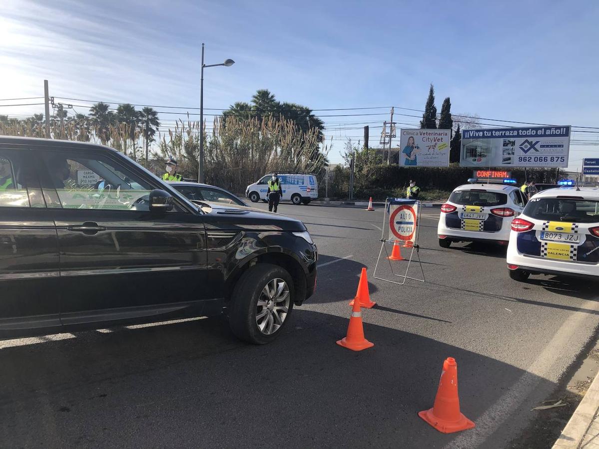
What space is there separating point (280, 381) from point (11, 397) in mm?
2049

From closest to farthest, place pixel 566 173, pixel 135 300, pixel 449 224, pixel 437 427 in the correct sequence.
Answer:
pixel 437 427
pixel 135 300
pixel 449 224
pixel 566 173

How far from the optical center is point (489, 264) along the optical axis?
363 inches

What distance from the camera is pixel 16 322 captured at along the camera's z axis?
3209mm

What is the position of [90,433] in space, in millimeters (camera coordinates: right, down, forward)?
(-1387, 1392, 2861)

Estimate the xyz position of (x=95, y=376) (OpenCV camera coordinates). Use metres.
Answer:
(-1.72, 1.29, 3.64)

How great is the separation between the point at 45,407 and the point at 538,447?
352 centimetres

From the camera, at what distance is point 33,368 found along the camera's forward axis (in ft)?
12.2

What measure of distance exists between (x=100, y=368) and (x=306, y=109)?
45440 millimetres

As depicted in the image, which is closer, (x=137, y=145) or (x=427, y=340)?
(x=427, y=340)

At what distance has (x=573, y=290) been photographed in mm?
7191

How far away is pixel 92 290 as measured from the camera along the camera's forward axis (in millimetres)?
3459

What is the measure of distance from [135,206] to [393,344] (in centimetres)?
295

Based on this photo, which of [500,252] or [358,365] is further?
[500,252]

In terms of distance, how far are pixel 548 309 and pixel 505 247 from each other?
4.93 meters

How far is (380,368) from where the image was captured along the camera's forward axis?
402cm

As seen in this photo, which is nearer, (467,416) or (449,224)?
(467,416)

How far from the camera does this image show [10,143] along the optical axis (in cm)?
341

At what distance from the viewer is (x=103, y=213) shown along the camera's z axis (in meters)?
3.52

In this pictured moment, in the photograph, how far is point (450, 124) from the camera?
54.1 m

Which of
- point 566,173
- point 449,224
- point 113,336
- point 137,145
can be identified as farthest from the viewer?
point 566,173

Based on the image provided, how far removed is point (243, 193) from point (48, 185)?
31.0 meters

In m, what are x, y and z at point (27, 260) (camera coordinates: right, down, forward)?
(-2.00, 0.26, 3.17)
